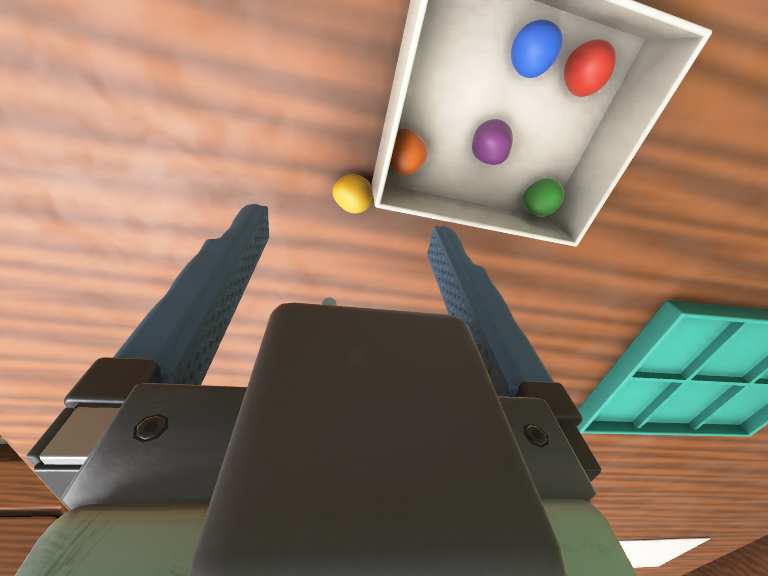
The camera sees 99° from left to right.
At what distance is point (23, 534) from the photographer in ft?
4.15

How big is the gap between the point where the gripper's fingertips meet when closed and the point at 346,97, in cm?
8.0

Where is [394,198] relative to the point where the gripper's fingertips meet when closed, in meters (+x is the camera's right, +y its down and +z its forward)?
(0.022, -0.024, 0.026)

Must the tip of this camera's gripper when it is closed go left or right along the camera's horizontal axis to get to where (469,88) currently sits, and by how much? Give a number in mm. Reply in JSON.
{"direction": "right", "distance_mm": 63}

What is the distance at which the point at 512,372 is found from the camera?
90mm

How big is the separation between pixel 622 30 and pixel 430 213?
135 mm

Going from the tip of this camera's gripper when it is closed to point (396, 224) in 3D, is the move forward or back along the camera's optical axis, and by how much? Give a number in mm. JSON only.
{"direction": "forward", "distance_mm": 65}

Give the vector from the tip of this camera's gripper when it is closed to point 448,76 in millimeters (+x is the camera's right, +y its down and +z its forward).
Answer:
(51, -87, 13)

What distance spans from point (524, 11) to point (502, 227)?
0.11m

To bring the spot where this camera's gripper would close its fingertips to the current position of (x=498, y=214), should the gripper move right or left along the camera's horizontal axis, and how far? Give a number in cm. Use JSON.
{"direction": "right", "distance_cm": 9.0}

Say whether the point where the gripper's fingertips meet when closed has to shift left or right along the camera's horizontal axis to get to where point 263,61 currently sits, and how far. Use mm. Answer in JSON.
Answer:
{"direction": "left", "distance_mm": 47}

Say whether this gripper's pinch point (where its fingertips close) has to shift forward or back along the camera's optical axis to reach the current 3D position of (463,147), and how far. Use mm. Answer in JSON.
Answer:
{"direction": "forward", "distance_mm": 35}

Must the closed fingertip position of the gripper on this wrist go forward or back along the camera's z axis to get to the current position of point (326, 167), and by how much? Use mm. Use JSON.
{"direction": "forward", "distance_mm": 39}

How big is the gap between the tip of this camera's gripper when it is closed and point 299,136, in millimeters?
75

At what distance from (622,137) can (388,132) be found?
12.9 centimetres

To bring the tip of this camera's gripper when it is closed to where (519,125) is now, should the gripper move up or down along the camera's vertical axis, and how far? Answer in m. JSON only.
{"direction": "up", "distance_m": 0.068}

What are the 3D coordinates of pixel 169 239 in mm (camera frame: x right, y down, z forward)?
(-147, -33, 225)

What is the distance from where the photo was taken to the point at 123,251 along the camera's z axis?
0.23 metres

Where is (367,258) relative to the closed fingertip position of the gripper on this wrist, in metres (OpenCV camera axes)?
(0.004, 0.006, 0.079)

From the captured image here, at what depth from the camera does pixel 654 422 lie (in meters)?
0.40
